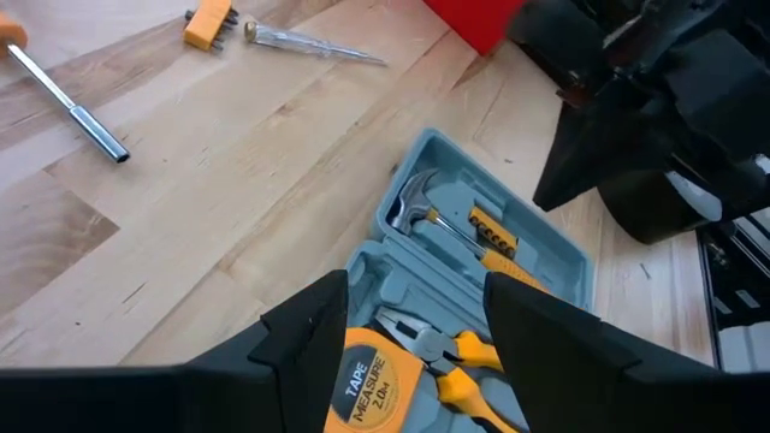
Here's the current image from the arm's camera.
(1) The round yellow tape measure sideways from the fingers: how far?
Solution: Something like 16 millimetres to the left.
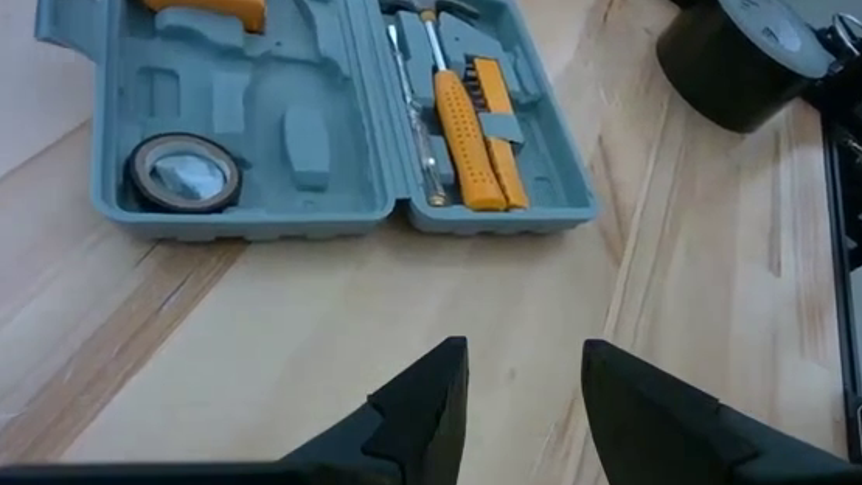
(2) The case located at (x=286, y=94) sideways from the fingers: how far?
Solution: Something like 116 millimetres to the left.
